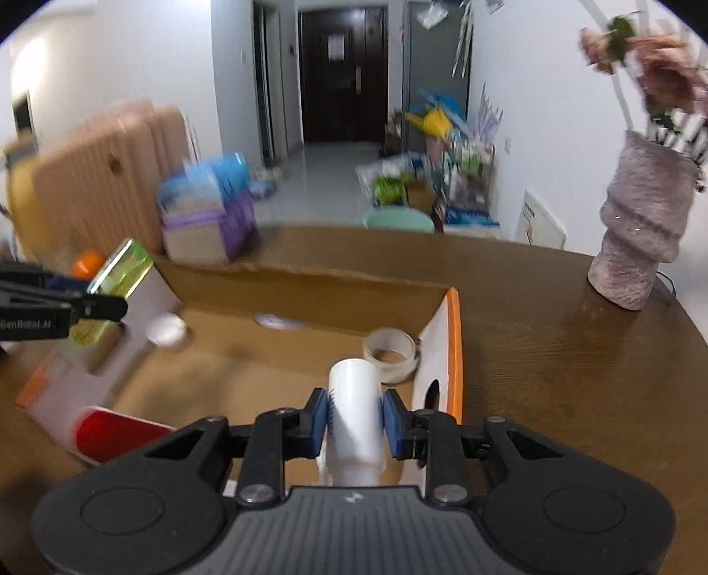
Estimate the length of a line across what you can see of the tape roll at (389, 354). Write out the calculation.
True span: about 5.2 cm
Opposite edges: (374, 330), (410, 377)
Apparent span = sqrt((410 - 374)^2 + (377 - 330)^2) = 59 px
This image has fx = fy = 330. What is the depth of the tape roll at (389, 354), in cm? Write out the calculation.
Depth = focal length * true span / apparent span = 330 * 5.2 / 59 = 29.1 cm
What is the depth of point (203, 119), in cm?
209.9
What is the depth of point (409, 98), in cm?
229.8
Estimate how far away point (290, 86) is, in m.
3.428
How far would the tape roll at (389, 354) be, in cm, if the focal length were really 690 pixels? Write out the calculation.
Depth = focal length * true span / apparent span = 690 * 5.2 / 59 = 60.8 cm
